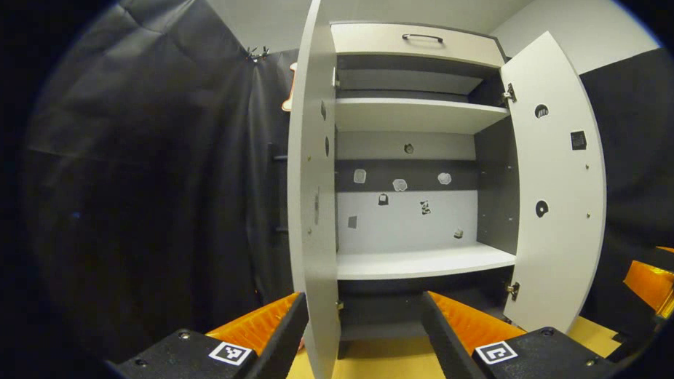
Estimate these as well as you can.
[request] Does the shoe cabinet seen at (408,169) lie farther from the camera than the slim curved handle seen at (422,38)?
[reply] Yes
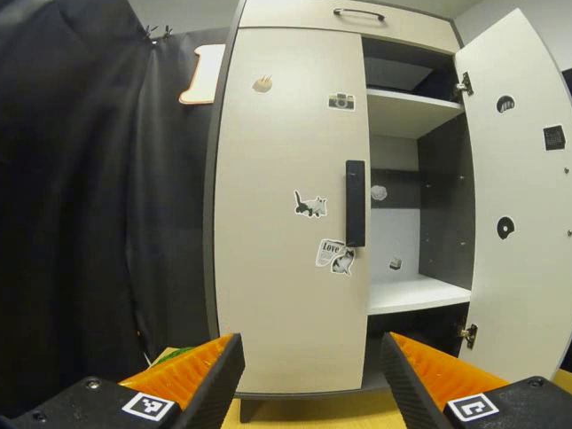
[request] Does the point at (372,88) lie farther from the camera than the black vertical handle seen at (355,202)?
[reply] Yes
